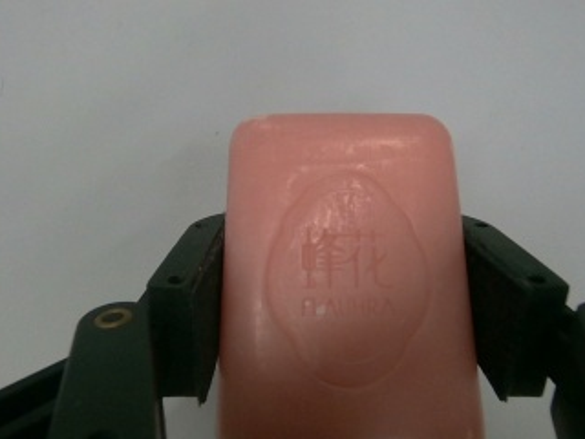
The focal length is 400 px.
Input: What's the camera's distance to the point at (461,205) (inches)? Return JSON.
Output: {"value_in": 5.0}
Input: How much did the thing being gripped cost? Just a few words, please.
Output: Can't tell from the photo
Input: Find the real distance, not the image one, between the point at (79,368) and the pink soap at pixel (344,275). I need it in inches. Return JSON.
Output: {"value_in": 1.9}
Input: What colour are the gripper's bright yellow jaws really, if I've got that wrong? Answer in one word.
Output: Black
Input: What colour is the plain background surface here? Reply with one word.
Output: White
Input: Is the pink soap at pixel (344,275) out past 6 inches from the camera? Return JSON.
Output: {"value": false}
